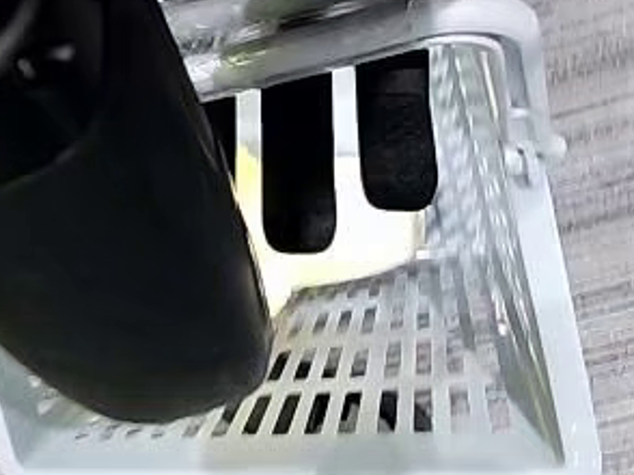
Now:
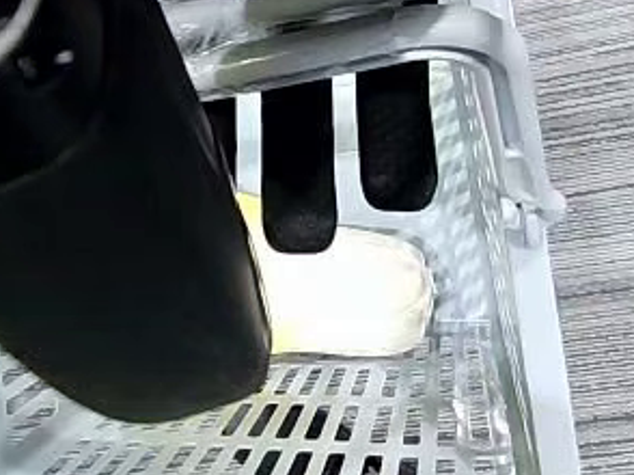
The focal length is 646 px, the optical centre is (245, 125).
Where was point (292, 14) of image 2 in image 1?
moved
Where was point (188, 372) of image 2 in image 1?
on the gripper
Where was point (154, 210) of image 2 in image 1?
on the gripper
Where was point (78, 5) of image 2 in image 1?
on the gripper
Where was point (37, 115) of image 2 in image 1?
on the gripper
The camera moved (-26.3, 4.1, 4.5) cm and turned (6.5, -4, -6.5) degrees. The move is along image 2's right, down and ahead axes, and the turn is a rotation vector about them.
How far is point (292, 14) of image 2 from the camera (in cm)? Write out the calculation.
Match in image 1: it moved, so can't triangulate
Estimated depth ≈ 10.0 cm
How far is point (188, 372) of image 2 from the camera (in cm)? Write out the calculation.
Match in image 1: it moves with the camera, so can't triangulate
Estimated depth ≈ 8.9 cm
